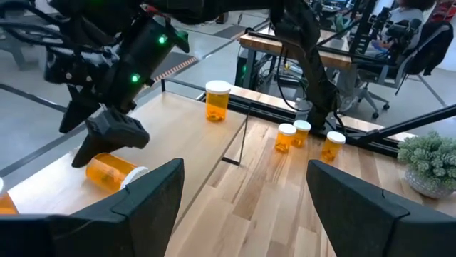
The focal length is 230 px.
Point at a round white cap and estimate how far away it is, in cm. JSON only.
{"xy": [336, 138], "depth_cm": 57.5}
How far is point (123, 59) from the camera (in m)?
0.27
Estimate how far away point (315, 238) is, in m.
0.42
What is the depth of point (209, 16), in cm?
27.6
